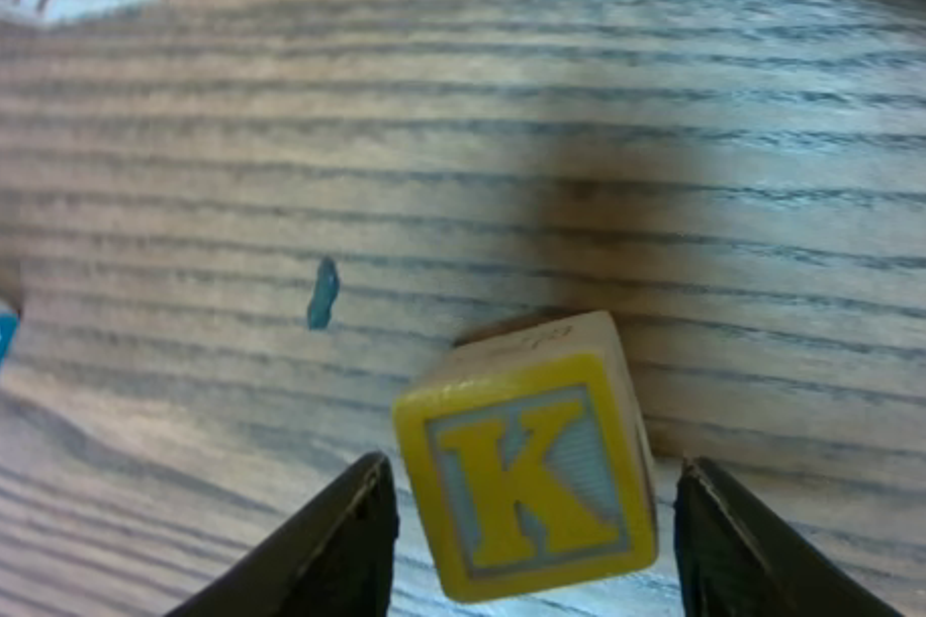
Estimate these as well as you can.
In the wrist view, the vertical jog that puts the tool tip in line with the small yellow-and-cream wooden letter cube at (518, 421) is 1.5 cm up.
